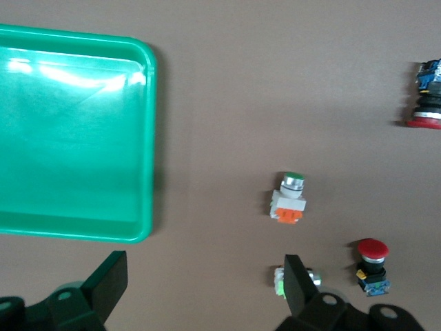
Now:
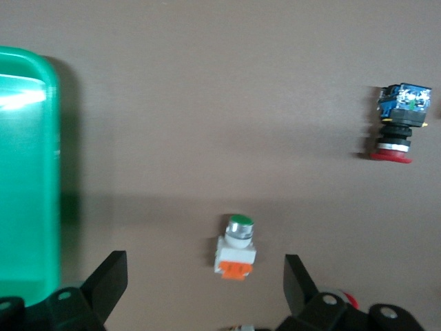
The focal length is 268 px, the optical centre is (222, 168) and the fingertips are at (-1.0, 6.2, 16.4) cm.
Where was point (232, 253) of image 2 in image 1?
[286, 202]
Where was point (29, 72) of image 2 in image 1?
[135, 56]
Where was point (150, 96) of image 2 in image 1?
[222, 74]
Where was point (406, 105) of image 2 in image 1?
out of view
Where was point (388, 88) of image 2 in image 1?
[427, 63]
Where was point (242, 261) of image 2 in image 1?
[294, 209]
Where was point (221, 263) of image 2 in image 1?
[277, 209]
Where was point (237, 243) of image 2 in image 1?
[291, 193]
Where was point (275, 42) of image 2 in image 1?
[328, 24]
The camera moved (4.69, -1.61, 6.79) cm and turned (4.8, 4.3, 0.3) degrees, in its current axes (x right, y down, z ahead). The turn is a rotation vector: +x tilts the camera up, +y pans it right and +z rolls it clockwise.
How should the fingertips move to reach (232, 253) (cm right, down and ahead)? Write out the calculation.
Same point in image 1: (286, 202)
Lens distortion: small
With the camera's turn undone = (286, 202) rotated by (-4.8, -4.3, -0.3) degrees = (266, 224)
Shift in x = 266 - 232 = 34 px
Pixels from centre = 266 - 222 = 44 px
Depth = (focal length * move right - pixels from centre * move ahead) / shift = (268 * 4.69 - 44 * 6.79) / 34 = (1256.92 - 298.76) / 34 = 958.16 / 34 = 28.2 cm
Right of the camera = (x - centre x) * depth / focal length = (232 - 222) * 28.2 / 268 = 1.1 cm
Down from the camera = (y - centre y) * depth / focal length = (253 - 168) * 28.2 / 268 = 8.9 cm
Offset = (right, down, depth) - fingertips = (1.1, 8.9, 28.2) - (-1.0, 6.2, 16.4) = (2.1, 2.7, 11.8) cm
Between the fingers? no
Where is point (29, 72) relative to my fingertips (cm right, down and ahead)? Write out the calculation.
Same point in image 1: (135, 56)
Lens distortion: small
With the camera's turn undone = (135, 56) rotated by (-4.8, -4.3, -0.3) degrees = (115, 79)
Shift in x = 115 - 29 = 86 px
Pixels from centre = 115 - 222 = -107 px
Depth = (focal length * move right - pixels from centre * move ahead) / shift = (268 * 4.69 - (-107) * 6.79) / 86 = (1256.92 - (-726.53)) / 86 = 1983.45 / 86 = 23.1 cm
Right of the camera ≈ -16.8 cm
Down from the camera ≈ -8.3 cm
Offset = (right, down, depth) - fingertips = (-16.8, -8.3, 23.1) - (-1.0, 6.2, 16.4) = (-15.8, -14.5, 6.7) cm
Between the fingers? no
